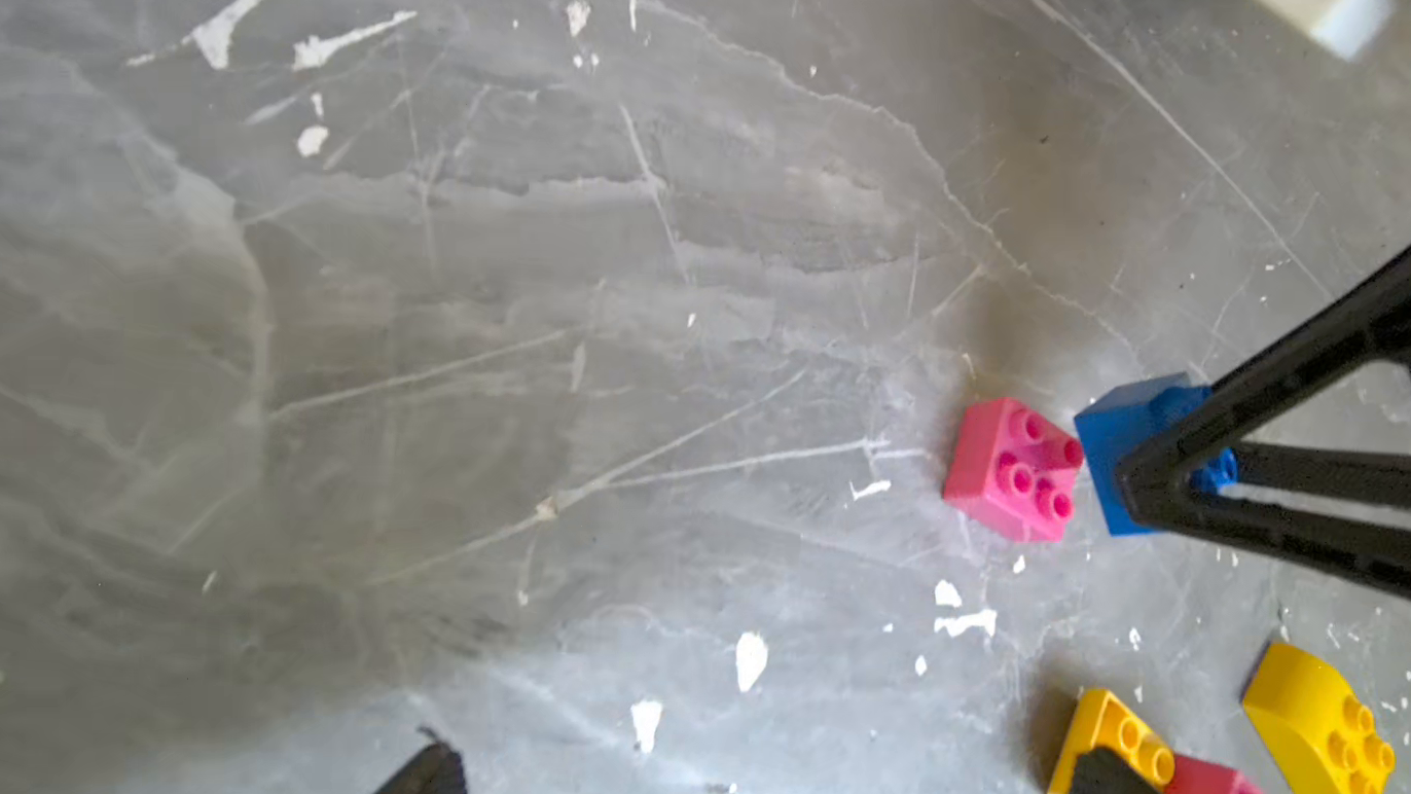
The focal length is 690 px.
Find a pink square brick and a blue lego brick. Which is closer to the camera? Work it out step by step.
Pink square brick: pixel (1014, 467), depth ≈ 19.9 cm
Blue lego brick: pixel (1152, 402), depth ≈ 17.3 cm
Compare the depths: 17.3 < 19.9
Closer to the camera: blue lego brick
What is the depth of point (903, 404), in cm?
21.1
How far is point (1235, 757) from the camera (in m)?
0.25
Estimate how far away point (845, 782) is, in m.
0.18
